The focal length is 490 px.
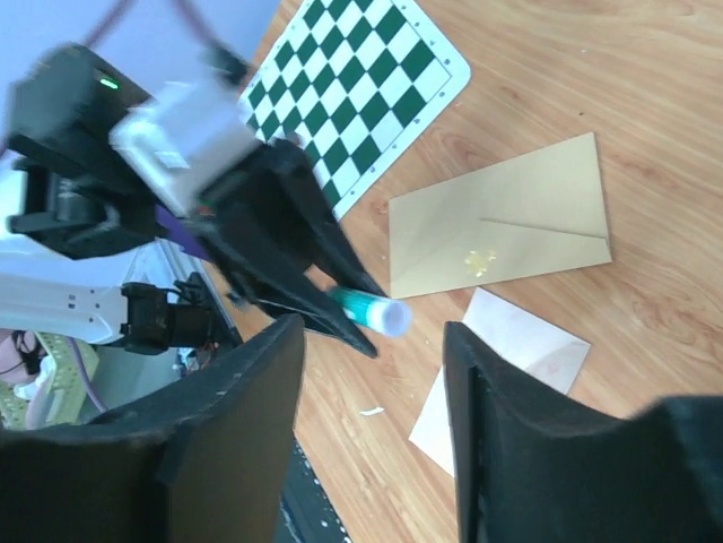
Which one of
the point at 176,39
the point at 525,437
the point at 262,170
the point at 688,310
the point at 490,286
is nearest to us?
the point at 525,437

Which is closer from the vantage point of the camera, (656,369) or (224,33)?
(656,369)

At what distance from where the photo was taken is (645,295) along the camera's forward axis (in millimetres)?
341

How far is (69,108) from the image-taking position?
9.69 inches

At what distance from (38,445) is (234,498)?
1.90 inches

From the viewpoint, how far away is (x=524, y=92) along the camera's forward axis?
1.422 ft

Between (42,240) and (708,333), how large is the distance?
45.5cm

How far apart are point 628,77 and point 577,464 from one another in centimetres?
41.5

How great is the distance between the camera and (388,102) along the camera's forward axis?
0.55 meters

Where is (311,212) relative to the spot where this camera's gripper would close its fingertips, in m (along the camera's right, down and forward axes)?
(-0.031, -0.050, 0.124)

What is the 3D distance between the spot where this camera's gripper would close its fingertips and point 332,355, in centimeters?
41.5

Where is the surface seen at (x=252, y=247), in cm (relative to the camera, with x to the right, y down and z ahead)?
(-5.6, -1.3, 25.8)

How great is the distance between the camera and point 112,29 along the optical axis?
71.2cm

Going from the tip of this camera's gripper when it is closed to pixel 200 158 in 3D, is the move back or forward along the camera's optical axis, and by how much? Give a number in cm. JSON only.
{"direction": "forward", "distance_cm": 9.0}

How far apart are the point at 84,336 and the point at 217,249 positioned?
41.0 cm

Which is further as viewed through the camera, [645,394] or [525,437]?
[645,394]

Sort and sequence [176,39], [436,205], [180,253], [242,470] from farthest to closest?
1. [180,253]
2. [176,39]
3. [436,205]
4. [242,470]

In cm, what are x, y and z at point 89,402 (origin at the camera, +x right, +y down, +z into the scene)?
(-53.7, 25.9, 99.2)

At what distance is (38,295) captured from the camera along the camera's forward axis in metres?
0.53

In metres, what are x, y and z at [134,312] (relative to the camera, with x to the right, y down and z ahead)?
(-0.281, 0.051, 0.621)

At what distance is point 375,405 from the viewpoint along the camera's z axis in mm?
502

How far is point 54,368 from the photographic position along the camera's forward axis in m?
0.92

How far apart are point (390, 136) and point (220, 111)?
34.9cm

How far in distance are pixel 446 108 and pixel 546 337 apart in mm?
254

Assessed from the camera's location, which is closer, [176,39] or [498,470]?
[498,470]

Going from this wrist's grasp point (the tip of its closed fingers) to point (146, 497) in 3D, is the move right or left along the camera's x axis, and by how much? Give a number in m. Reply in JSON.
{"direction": "left", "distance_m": 0.028}

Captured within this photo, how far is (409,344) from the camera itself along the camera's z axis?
483 millimetres
